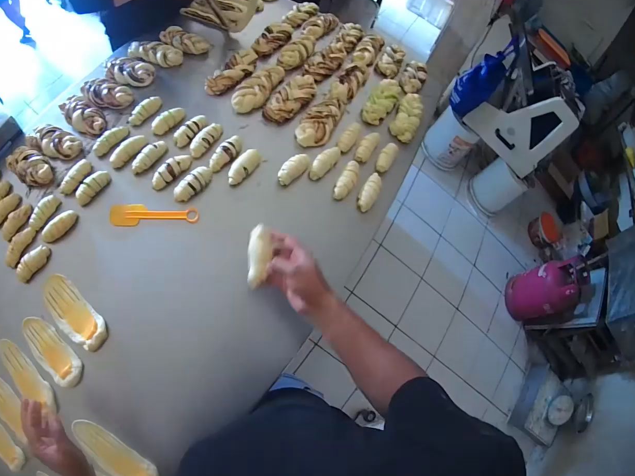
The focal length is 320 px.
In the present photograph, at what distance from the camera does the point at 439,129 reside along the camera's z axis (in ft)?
5.902

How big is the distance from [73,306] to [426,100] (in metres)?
1.042

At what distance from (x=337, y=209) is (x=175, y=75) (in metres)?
0.576

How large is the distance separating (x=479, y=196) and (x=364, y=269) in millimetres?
1016

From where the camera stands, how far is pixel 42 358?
0.421 m

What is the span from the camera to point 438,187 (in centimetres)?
187.7

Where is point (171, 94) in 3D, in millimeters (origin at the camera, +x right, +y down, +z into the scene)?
(-367, -385, 714)

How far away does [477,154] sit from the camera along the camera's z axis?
2.111m

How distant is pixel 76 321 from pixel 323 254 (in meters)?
0.520

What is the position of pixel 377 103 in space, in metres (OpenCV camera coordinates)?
(0.177, -0.348, 0.784)

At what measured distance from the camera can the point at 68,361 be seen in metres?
0.437

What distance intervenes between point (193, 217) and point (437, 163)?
171.8cm

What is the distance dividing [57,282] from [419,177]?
73.03 inches

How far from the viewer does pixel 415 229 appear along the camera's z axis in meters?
1.761

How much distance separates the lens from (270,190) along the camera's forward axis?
0.667 metres

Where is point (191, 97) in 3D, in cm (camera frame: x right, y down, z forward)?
(-31.6, -37.7, 73.5)

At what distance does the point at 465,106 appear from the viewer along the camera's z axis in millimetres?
1501

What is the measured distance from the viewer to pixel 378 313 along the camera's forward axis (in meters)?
1.550
